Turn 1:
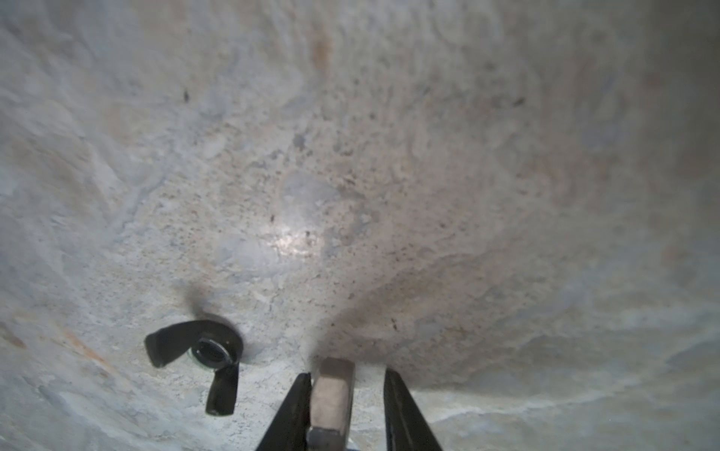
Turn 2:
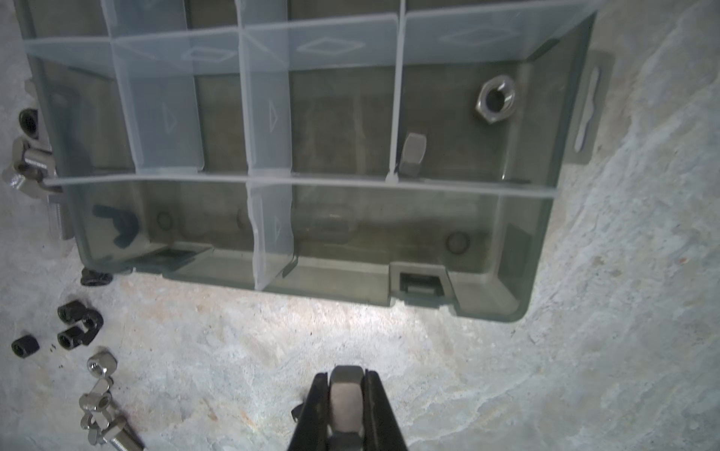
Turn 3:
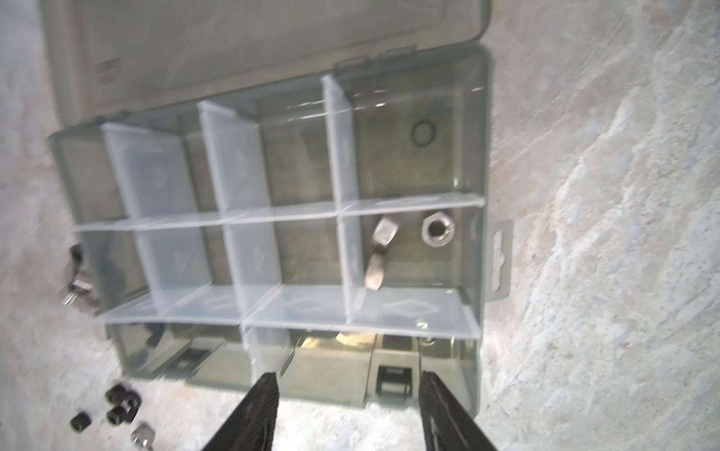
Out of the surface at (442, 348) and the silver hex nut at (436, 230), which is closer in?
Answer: The silver hex nut at (436, 230).
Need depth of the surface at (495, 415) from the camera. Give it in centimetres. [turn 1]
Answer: 9.6 cm.
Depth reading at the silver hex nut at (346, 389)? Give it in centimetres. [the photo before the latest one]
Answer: 8.2 cm.
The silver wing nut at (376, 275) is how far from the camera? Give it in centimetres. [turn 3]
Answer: 17.4 cm.
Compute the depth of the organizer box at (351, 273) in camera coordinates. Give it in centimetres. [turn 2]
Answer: 18.9 cm.
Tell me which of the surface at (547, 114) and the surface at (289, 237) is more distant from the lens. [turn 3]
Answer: The surface at (289, 237).
